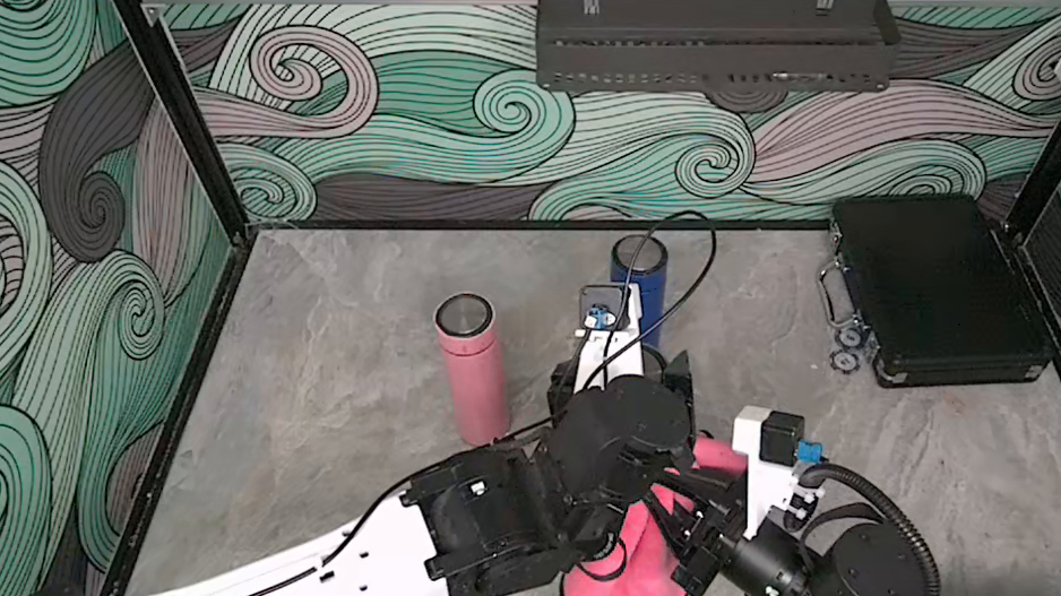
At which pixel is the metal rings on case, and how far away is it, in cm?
(839, 299), 114.6 cm
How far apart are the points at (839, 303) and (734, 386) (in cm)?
21.1
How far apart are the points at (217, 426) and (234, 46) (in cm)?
48.2
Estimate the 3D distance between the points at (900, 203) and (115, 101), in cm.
106.3
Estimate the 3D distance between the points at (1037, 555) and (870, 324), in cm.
32.3
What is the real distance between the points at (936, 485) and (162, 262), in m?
1.013
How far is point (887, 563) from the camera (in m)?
0.539
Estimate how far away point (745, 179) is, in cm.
122.4
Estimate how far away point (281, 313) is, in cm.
113.7
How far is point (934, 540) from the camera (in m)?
0.915
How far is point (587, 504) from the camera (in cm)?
49.6
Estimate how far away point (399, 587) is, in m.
0.447
